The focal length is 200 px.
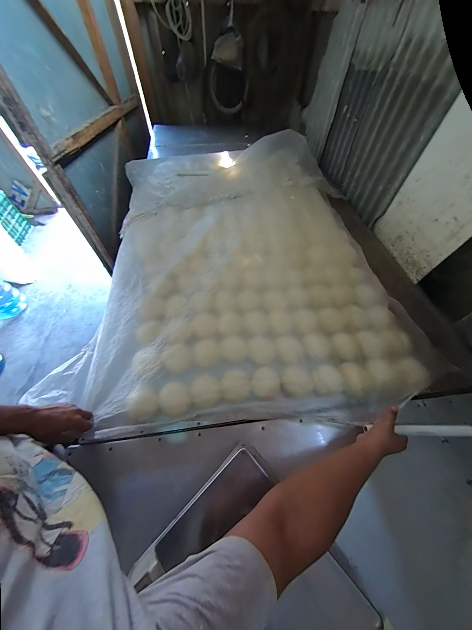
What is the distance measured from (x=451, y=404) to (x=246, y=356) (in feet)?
2.034

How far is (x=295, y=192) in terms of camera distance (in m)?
1.026

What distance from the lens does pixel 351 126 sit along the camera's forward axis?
3.955 ft

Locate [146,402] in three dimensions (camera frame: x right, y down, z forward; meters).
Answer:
(-0.238, 0.235, 0.541)

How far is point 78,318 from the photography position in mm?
1744

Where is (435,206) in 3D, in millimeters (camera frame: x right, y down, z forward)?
(756, -410, 768)

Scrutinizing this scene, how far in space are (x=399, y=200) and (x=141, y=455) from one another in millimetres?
1393

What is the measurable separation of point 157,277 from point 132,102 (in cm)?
189.0

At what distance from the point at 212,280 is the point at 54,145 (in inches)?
53.04

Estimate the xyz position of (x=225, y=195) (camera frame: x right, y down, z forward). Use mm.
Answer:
(-55, -615, 1050)

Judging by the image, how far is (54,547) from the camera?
0.229 m

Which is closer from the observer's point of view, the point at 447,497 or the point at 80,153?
the point at 447,497

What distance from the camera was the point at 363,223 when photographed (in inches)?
44.15

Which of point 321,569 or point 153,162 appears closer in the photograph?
point 321,569

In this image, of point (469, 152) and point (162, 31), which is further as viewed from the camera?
point (162, 31)

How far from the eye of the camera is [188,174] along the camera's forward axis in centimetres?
122.9

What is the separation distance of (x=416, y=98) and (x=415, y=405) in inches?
45.81

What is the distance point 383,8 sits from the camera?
3.118 feet

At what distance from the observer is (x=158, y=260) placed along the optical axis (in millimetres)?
786

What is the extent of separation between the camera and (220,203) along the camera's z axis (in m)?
1.022

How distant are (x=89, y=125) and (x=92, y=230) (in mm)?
729

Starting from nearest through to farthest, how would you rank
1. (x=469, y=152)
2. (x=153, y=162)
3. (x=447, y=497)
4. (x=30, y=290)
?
(x=447, y=497)
(x=469, y=152)
(x=153, y=162)
(x=30, y=290)

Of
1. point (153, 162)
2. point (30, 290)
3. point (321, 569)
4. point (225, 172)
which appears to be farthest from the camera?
point (30, 290)
